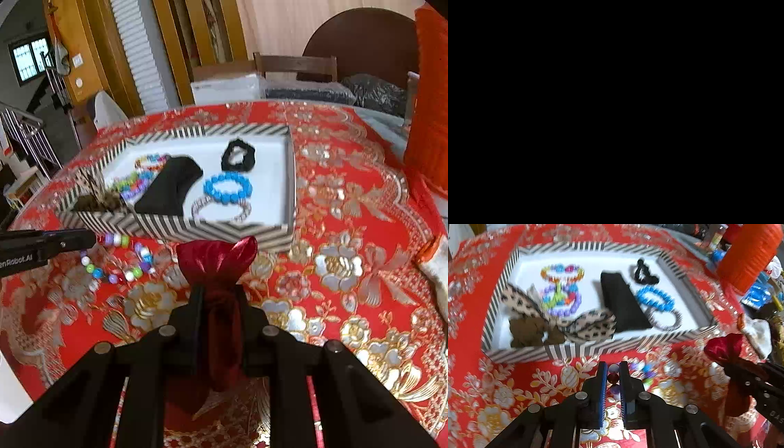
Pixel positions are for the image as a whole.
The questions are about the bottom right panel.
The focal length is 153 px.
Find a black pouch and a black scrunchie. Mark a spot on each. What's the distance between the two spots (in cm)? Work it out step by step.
Black pouch: at (623, 304), depth ≈ 19.8 cm
Black scrunchie: at (643, 271), depth ≈ 30.0 cm
Gap in the image plane ≈ 9.8 cm
Depth gap = 30.0 − 19.8 = 10.2 cm
Straight-line distance = √(gap in the image plane² + depth gap²) = √(9.8² + 10.2²) = 14.1 cm
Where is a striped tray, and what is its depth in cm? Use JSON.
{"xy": [519, 353], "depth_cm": 13.4}
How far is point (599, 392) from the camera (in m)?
0.09
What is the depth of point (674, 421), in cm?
6.3
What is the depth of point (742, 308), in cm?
31.5
